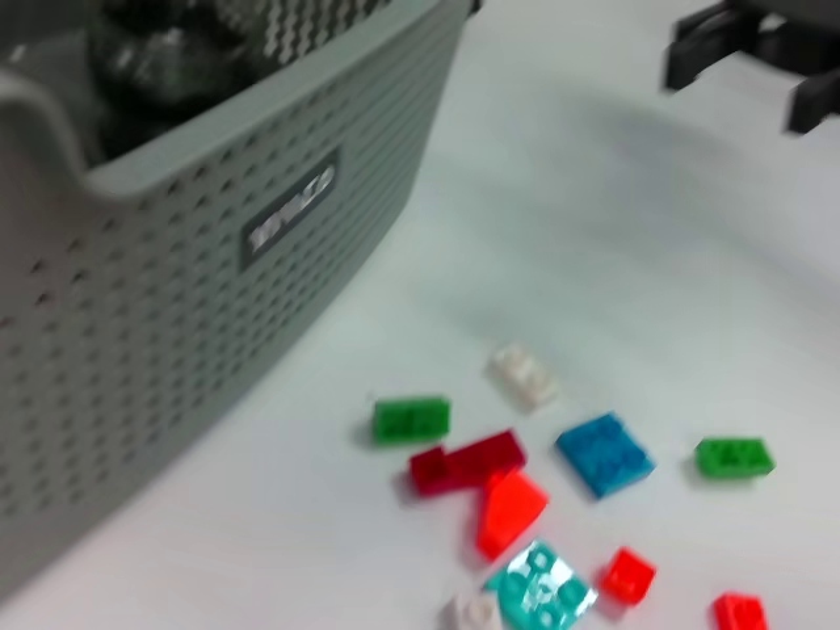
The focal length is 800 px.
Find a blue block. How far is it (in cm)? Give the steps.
Pixel: (603, 452)
Edges: (580, 424), (628, 484)
Size in pixels = √((628 - 580)² + (484 - 424)²) = 77 px
Real size ≈ 3.2 cm
Distance from the camera = focal length · real size / size in pixels = 800 · 3.2 / 77 = 33.2 cm
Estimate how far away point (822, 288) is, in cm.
48.3
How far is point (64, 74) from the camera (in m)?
0.43
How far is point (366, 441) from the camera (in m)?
0.34
